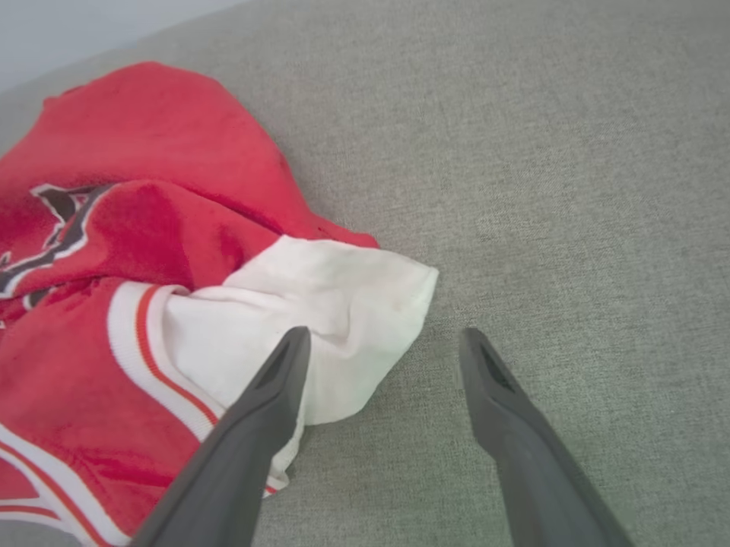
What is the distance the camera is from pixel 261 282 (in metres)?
0.13

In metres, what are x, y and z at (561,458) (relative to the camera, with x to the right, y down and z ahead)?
(0.034, 0.032, 0.064)

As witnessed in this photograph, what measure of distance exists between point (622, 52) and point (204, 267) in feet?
0.78

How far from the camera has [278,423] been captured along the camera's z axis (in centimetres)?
8.3

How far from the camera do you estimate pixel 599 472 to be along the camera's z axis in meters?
0.13

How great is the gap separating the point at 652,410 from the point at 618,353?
23mm

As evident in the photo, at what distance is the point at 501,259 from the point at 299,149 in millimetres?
125

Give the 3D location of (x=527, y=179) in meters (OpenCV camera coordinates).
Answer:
(0.077, -0.045, 0.176)

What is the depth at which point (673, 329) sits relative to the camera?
14.2 centimetres

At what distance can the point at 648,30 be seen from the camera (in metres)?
0.20

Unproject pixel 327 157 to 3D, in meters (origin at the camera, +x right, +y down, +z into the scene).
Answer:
(-0.020, -0.063, 0.206)

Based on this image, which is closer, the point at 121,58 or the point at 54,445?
the point at 54,445

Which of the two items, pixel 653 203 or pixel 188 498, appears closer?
pixel 188 498

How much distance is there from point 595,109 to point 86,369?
24.8 centimetres

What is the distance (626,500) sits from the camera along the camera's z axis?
12.7cm

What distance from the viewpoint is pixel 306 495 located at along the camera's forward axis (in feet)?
0.50

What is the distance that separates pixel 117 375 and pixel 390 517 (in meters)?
0.11

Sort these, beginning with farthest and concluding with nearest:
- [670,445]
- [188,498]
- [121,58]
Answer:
[121,58], [670,445], [188,498]

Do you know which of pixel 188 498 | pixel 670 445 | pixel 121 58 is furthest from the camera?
pixel 121 58

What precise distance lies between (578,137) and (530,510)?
17.6cm

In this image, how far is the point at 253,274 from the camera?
0.13 m

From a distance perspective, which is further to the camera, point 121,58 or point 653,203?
point 121,58

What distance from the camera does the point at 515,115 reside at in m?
0.19
